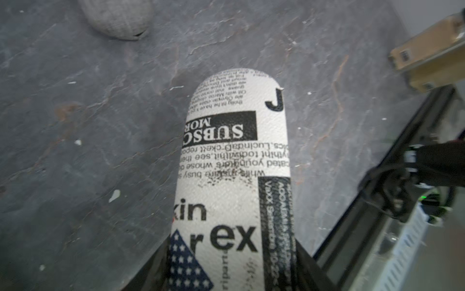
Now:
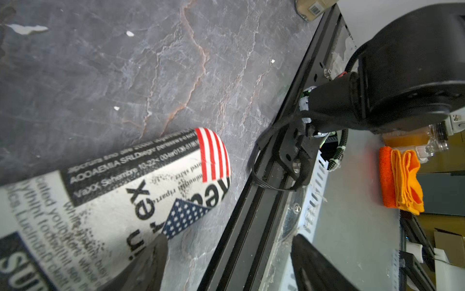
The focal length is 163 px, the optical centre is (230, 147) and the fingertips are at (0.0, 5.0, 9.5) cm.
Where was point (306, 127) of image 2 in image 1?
[409, 175]
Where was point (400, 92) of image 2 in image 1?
out of view
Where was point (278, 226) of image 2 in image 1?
[375, 242]
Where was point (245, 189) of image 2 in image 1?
[354, 201]
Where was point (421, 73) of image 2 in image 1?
out of view
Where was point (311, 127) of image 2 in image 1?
[415, 177]
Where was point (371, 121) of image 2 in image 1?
out of view
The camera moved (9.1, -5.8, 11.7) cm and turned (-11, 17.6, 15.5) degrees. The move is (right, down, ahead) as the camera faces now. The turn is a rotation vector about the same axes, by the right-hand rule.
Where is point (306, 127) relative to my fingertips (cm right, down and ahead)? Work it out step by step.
Same point in image 1: (409, 175)
Lens distortion: small, but non-square pixels can throw off triangulation
Estimated depth ≈ 22.6 cm
Right of the camera ≈ 10.4 cm
Down from the camera ≈ -2.5 cm
Offset = (right, down, depth) - fingertips = (10.4, -2.5, 22.6) - (0.0, 5.0, 9.5) = (10.4, -7.5, 13.1) cm
Would the fingertips close on that exact spot? no
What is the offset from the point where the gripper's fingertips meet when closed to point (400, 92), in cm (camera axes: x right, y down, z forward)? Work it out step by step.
Same point in image 1: out of view, so can't triangulate
Estimated depth ≈ 13.4 cm
Right of the camera ≈ 14.0 cm
Down from the camera ≈ -4.3 cm
Offset = (right, down, depth) - fingertips = (14.0, -4.3, 13.4) - (0.0, 5.0, 9.5) = (14.0, -9.3, 3.9) cm
Would the fingertips close on that exact spot? no
